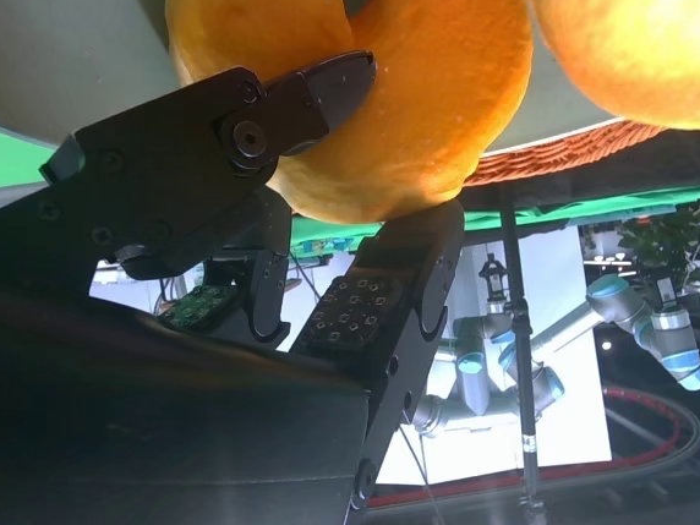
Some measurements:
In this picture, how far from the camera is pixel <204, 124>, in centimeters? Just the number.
7.7

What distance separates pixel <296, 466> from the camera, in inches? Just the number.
2.7

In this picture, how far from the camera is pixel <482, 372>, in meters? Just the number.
1.545

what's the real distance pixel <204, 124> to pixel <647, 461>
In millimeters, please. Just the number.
4321

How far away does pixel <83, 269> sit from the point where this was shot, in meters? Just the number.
0.068

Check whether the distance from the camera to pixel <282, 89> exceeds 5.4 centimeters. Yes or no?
Yes

